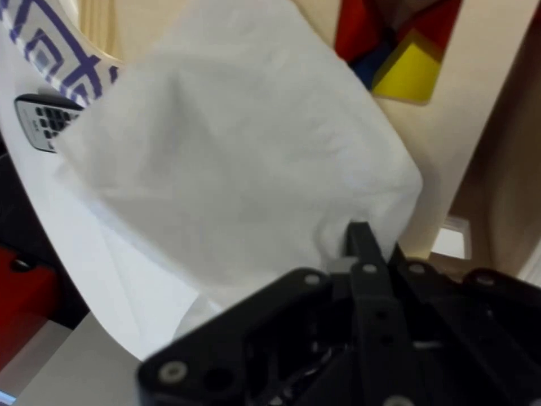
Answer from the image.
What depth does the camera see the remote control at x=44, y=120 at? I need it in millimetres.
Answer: 349
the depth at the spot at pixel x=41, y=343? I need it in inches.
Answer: 78.4
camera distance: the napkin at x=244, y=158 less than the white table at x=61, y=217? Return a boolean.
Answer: true
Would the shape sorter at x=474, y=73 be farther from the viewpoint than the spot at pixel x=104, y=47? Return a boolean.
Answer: false
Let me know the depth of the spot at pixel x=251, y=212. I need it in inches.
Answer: 6.6
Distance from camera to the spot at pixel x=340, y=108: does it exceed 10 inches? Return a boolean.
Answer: false
